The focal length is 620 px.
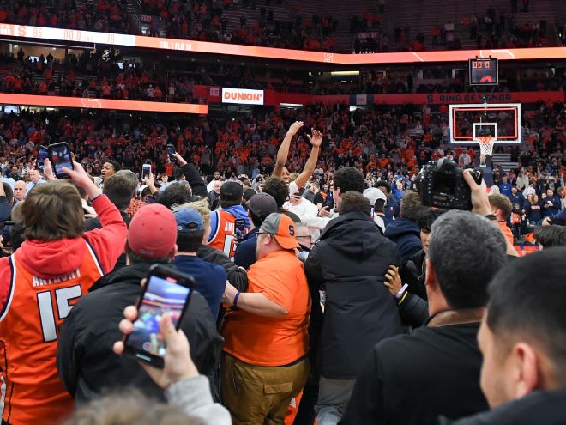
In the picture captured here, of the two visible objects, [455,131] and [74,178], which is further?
[455,131]

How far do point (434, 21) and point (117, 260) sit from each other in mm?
35743

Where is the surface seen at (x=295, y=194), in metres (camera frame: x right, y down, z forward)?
(0.13, -0.19, 6.61)

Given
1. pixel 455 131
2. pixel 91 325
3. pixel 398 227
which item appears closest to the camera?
pixel 91 325

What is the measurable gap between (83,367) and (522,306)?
1.73m

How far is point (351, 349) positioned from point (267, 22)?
33.5m

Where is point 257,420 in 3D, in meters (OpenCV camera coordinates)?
(-0.16, 1.28, 3.86)

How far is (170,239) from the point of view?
8.41ft

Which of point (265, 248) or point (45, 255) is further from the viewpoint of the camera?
point (265, 248)

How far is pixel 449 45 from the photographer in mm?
32500

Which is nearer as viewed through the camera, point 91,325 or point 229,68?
point 91,325

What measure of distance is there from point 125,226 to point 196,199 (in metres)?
2.18

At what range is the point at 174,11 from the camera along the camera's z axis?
32.6 m

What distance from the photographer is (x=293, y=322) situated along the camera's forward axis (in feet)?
12.7

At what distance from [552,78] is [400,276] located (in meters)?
31.2

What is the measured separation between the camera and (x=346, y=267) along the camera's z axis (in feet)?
12.3

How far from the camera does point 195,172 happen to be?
632 cm

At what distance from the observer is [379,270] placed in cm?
375

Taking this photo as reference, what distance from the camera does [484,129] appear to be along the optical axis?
17547 millimetres

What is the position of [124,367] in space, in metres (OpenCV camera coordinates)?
(-0.60, 0.59, 2.37)

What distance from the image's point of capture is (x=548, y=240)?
4113mm

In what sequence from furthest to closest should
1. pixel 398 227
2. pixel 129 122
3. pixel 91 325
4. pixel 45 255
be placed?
pixel 129 122 → pixel 398 227 → pixel 45 255 → pixel 91 325

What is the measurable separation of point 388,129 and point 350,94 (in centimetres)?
345
